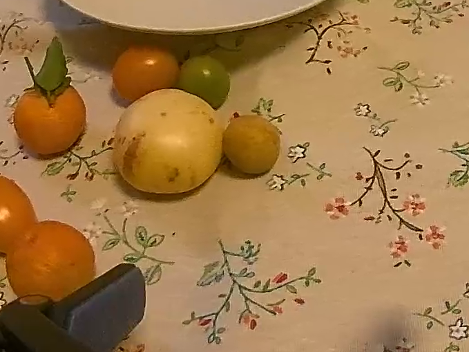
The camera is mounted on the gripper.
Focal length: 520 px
Which way should someone move the orange fruit at 52,260 so it appears centred left-to-right in the photo, with the camera unchanged? right
Toward which side of the frame must the orange fruit at 52,260 be moved to get to the small tan round fruit at 252,142? Say left or right. right
Hey, can you tell me if the small tan round fruit at 252,142 is narrower than 4.9 cm? Yes
vertically in the picture, does the orange fruit at 52,260 go down or up to reach the small tan round fruit at 252,142? up
